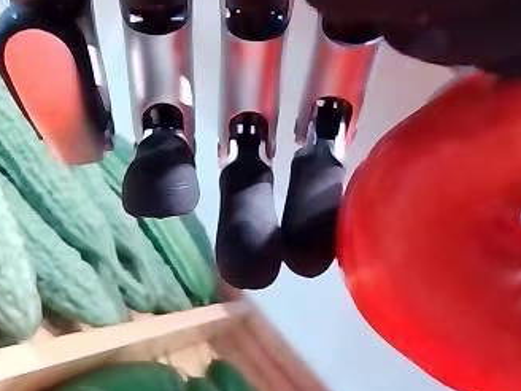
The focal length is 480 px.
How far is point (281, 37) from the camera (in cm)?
11.4
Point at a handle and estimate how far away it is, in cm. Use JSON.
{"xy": [248, 242], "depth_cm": 12.1}
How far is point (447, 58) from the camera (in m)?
0.070
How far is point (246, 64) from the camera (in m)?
0.117
